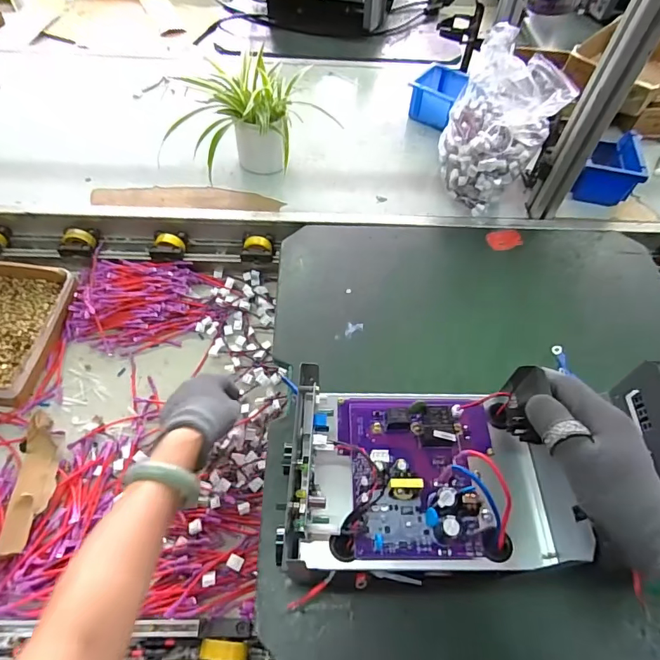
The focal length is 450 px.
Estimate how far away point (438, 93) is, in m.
0.86
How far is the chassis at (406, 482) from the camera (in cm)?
37.1
